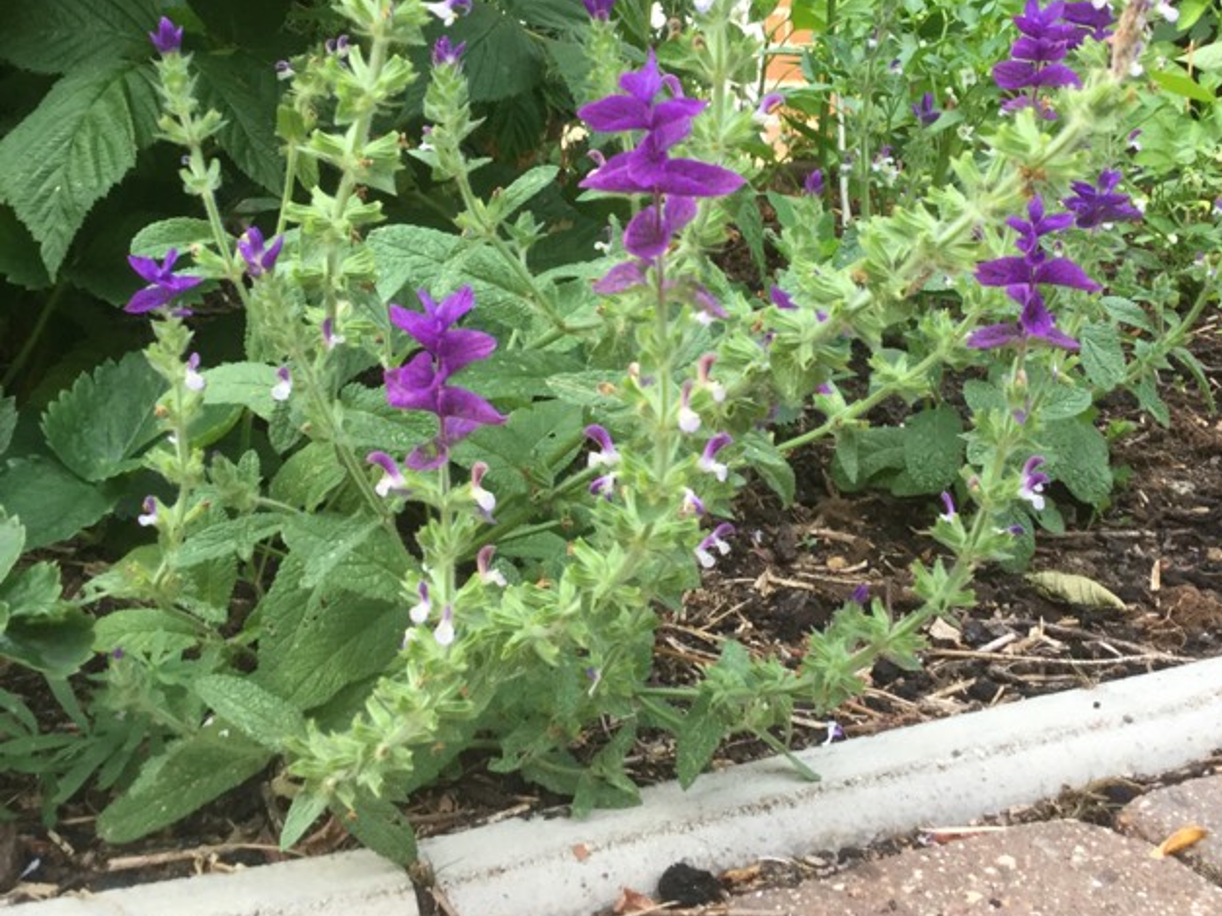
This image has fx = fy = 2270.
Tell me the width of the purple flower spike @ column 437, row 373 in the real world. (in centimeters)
3.5 cm
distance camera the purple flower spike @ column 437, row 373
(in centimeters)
70.4 cm
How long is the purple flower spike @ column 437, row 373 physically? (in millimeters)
55 mm
